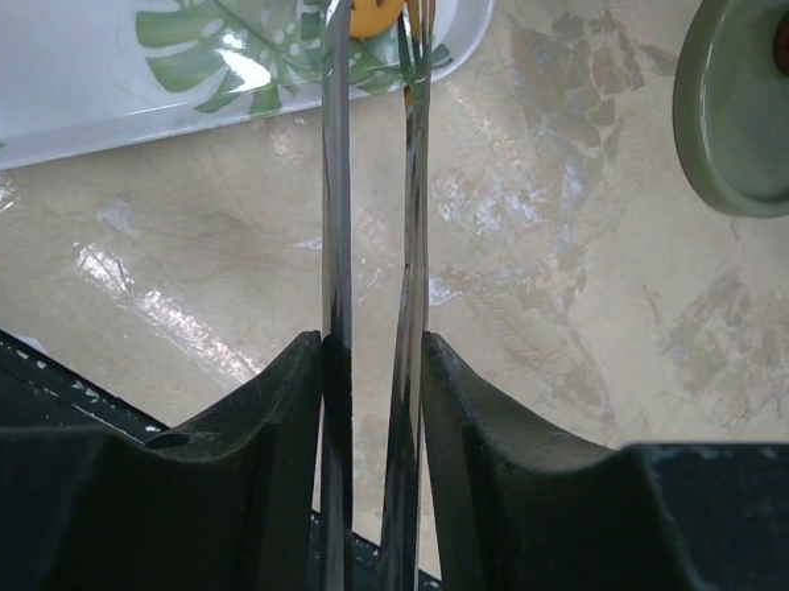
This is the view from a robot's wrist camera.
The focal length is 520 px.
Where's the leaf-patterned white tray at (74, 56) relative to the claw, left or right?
Left.
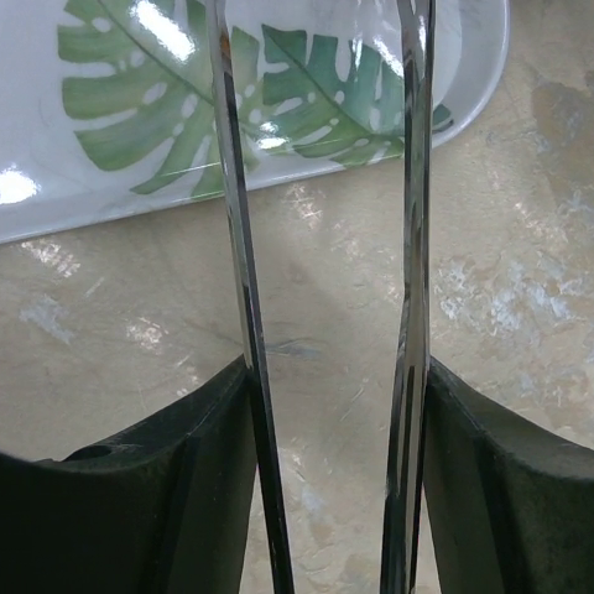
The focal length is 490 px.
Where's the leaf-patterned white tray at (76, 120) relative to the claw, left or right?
Left.
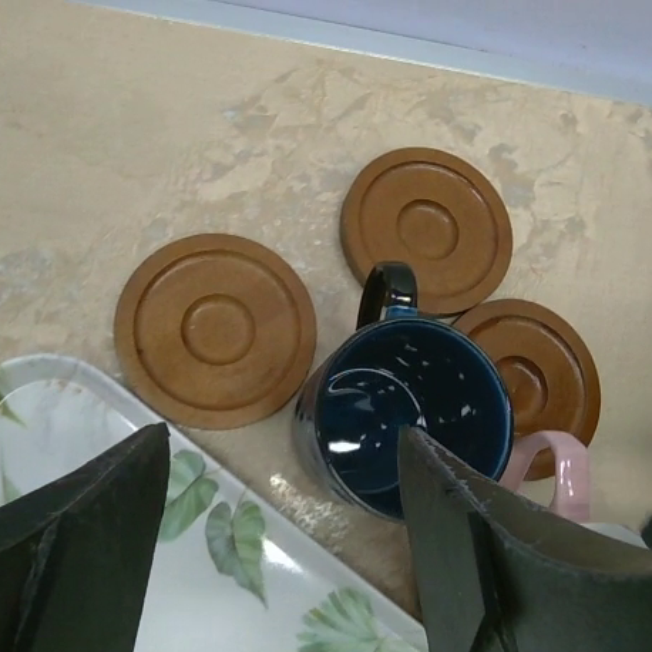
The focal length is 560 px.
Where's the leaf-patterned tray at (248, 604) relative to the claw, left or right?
Left.
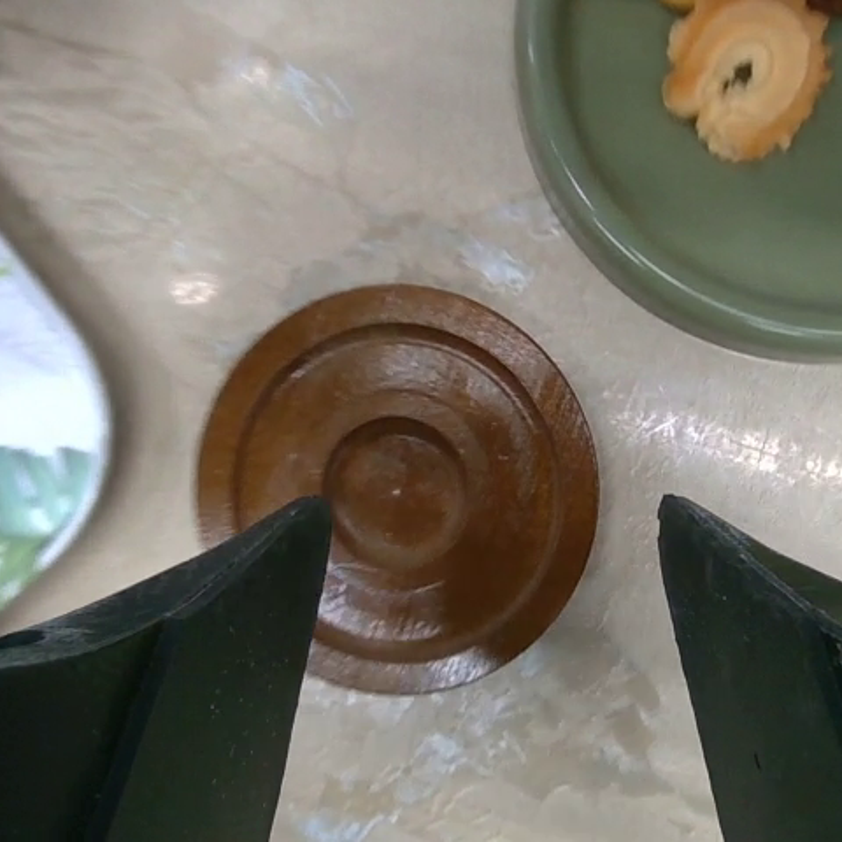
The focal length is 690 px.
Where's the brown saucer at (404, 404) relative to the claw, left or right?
Left.
